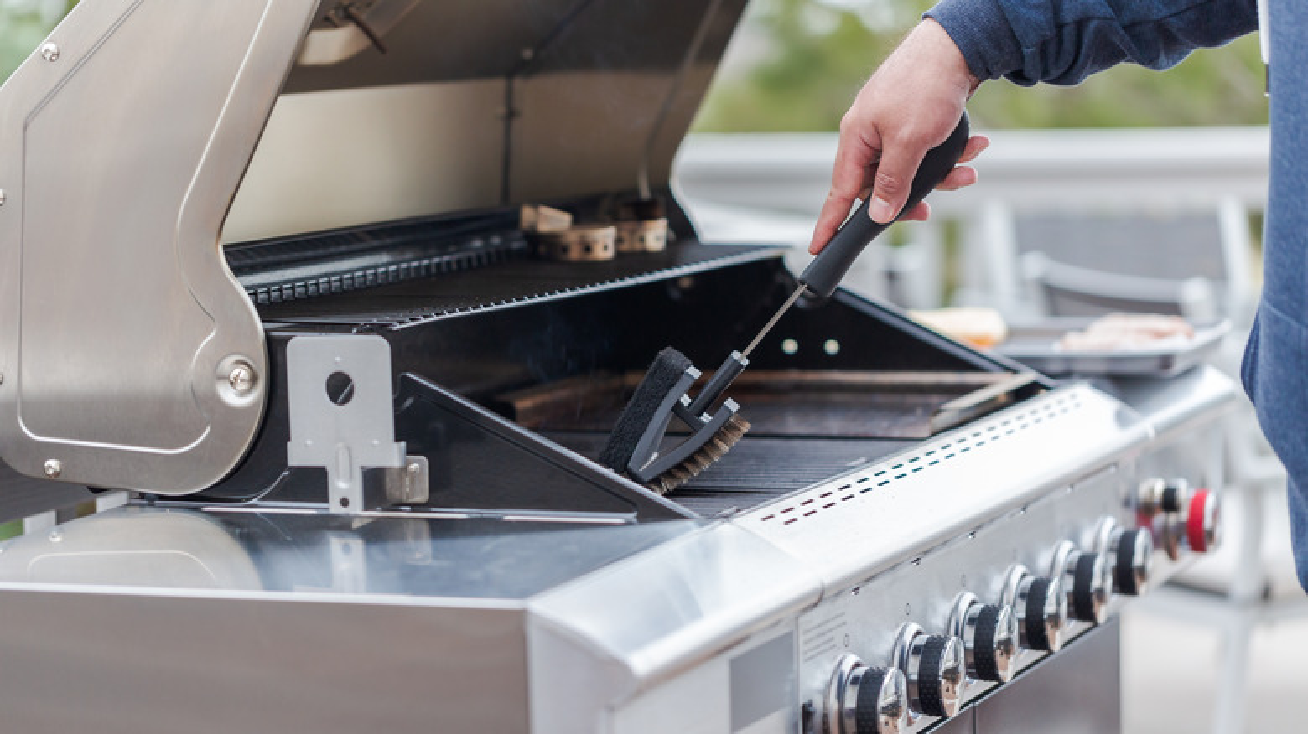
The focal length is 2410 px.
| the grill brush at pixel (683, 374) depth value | 205.7 centimeters |
